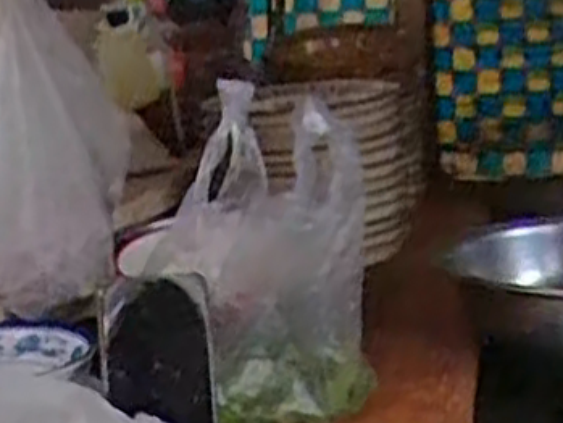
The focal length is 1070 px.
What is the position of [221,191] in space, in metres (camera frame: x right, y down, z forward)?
(-0.047, -0.016, 0.843)

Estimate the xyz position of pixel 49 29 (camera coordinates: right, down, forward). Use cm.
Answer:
(-18.1, -14.1, 83.7)

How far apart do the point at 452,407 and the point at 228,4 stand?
1171mm

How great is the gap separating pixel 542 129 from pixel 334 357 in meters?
0.939

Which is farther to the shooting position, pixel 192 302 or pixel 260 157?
pixel 260 157

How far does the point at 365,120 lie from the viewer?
1199mm

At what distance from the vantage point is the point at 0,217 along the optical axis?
0.774 m

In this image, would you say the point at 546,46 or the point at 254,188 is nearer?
the point at 254,188

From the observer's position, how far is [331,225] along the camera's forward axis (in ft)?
2.486

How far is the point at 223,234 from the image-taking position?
2.789 feet

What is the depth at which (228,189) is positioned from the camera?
84.3 centimetres

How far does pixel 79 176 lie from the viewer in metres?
0.838

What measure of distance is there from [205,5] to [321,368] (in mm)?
1208

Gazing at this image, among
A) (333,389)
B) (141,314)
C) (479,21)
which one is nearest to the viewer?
(141,314)

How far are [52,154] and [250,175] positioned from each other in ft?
0.502

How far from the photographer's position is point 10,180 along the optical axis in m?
0.785

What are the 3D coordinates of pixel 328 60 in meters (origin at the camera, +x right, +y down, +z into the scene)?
(0.065, -0.209, 1.487)

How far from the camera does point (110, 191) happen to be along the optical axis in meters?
0.903

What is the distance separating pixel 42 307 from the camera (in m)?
0.772

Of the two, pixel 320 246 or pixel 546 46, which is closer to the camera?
pixel 320 246

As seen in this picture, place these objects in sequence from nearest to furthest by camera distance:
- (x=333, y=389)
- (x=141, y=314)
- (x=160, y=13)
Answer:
(x=141, y=314) → (x=333, y=389) → (x=160, y=13)

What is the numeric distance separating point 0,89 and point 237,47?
1.114 meters

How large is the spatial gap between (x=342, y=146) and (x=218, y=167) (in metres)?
0.107
